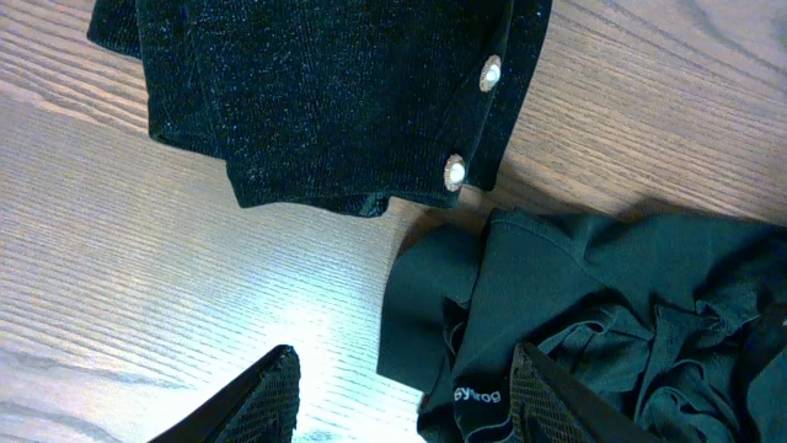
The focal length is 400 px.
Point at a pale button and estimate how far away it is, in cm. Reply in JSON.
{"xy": [455, 171], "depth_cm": 25.6}
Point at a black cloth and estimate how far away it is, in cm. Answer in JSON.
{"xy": [315, 90], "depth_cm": 27.2}
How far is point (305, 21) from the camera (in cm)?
26.7
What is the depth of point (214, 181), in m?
0.32
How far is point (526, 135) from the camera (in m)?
0.33
